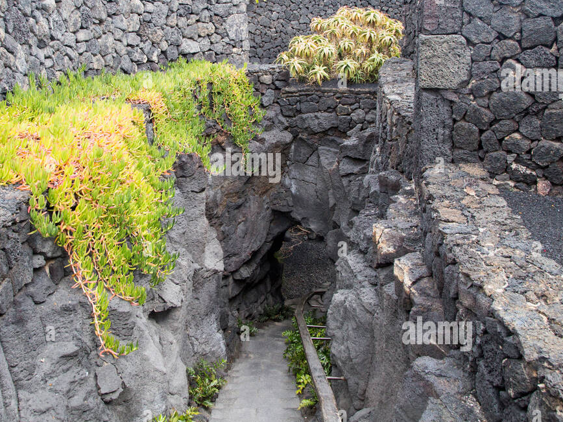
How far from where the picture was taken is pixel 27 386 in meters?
4.06

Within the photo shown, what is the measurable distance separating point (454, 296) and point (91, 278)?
3002 mm

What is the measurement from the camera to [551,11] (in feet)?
18.4

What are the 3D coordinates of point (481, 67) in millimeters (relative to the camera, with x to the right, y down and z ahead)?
(2059, -1483, 5949)

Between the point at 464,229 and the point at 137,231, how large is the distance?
2.98m

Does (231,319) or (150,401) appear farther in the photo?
(231,319)

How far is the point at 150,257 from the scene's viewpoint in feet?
18.1

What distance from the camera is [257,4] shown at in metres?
15.6

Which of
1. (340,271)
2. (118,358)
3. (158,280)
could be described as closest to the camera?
(118,358)

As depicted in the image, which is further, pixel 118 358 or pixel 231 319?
pixel 231 319

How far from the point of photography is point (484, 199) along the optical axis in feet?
18.5

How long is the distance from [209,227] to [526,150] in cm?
540

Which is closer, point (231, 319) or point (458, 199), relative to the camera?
point (458, 199)

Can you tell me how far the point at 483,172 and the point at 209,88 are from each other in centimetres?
579

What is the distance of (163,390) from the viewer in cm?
561

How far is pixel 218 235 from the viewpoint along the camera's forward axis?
415 inches

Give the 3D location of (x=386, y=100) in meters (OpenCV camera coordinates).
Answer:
(1.56, -1.66, 8.51)

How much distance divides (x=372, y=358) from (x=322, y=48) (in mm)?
7602

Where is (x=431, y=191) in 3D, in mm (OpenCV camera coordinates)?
(1479, -195, 5704)

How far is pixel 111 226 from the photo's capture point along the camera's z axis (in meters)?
5.07

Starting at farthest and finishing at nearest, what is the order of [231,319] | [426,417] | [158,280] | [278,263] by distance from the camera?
[278,263] → [231,319] → [158,280] → [426,417]

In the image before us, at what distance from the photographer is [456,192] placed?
5696 millimetres

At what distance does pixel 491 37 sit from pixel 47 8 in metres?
5.99
